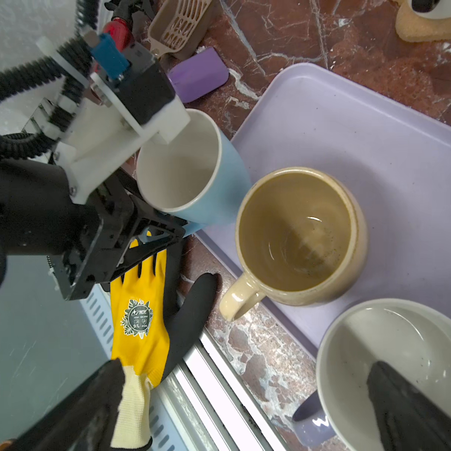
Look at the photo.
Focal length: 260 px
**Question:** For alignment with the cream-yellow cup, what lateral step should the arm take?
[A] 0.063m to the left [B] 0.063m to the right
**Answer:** B

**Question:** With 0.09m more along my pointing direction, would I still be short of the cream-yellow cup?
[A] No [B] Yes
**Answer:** B

